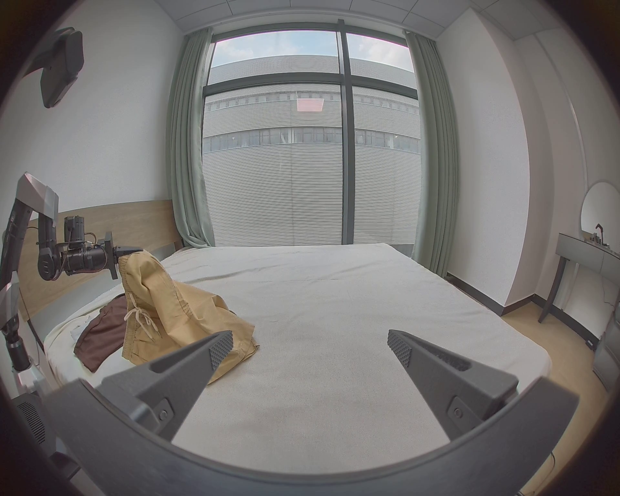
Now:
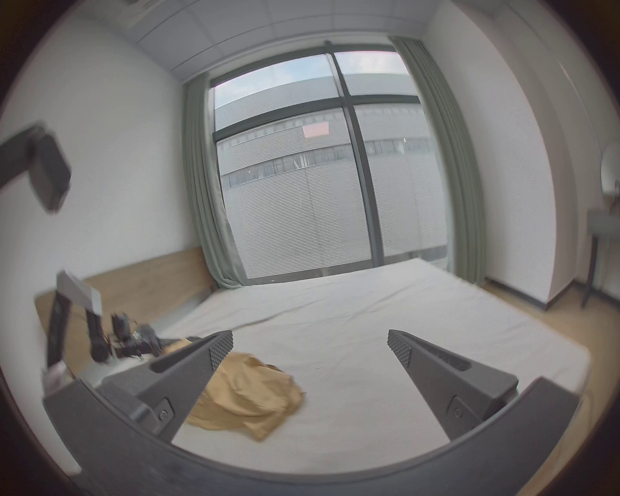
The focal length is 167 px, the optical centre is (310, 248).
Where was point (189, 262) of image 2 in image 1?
[156, 214]
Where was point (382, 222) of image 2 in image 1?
[356, 206]
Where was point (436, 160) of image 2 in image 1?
[419, 159]
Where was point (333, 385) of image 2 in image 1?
[286, 338]
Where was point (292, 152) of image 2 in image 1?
[281, 125]
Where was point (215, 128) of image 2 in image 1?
[207, 83]
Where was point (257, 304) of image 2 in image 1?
[220, 263]
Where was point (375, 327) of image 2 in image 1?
[333, 293]
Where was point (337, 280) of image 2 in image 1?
[304, 252]
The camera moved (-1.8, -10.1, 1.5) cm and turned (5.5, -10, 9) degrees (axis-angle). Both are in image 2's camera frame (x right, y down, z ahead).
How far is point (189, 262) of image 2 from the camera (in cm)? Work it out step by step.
In image 1: (156, 214)
Lens distortion: too large to triangulate
Estimated depth ≈ 126.7 cm
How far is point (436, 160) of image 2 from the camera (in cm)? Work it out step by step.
In image 1: (419, 159)
Lens distortion: too large to triangulate
Estimated depth ≈ 118.4 cm
